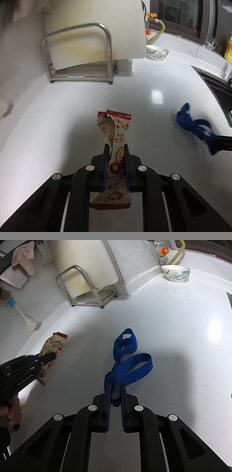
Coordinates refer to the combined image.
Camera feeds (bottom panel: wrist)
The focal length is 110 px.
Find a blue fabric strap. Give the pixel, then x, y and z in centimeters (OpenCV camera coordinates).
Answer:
[128,363], at (2.0, 1.1, 16.8)

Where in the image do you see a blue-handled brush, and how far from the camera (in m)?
[30, 323], 0.332 m

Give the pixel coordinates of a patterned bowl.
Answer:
(176, 273)

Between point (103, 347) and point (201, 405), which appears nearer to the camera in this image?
point (201, 405)

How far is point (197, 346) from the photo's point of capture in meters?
0.153

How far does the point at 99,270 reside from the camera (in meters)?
0.211

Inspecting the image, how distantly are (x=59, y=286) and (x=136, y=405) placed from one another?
499 mm

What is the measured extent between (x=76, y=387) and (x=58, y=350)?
86mm

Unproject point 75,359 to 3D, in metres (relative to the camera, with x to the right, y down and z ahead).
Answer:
(-0.088, 0.007, 0.232)

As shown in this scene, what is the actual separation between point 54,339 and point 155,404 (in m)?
0.219

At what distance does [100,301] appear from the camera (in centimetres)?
30.6

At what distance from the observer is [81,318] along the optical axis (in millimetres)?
334

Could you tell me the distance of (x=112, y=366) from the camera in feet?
0.622

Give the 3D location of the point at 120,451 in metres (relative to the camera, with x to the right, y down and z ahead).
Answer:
(0.007, 0.129, 0.107)

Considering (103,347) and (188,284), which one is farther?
(188,284)

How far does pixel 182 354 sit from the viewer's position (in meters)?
0.158

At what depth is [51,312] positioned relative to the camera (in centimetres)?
39.4

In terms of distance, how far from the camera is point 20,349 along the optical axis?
34.1 centimetres

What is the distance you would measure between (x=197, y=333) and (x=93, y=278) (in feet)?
0.926

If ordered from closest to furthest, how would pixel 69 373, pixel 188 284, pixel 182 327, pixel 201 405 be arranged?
pixel 201 405
pixel 182 327
pixel 69 373
pixel 188 284
